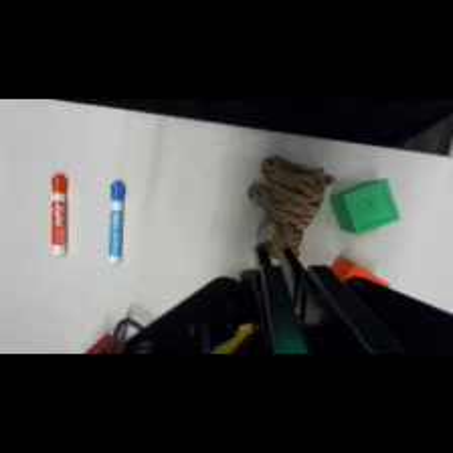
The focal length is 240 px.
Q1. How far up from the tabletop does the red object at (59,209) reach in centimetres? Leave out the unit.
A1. 1.5

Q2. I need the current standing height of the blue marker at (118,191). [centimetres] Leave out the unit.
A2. 1.5

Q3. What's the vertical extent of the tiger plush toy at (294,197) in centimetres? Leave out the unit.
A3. 6.2

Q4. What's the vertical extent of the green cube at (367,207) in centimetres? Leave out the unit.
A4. 4.9

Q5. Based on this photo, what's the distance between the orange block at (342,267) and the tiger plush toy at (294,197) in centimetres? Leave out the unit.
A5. 12.7

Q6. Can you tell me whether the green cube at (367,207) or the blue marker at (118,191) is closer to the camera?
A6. green cube

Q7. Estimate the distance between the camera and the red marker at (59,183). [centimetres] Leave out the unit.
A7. 37.1

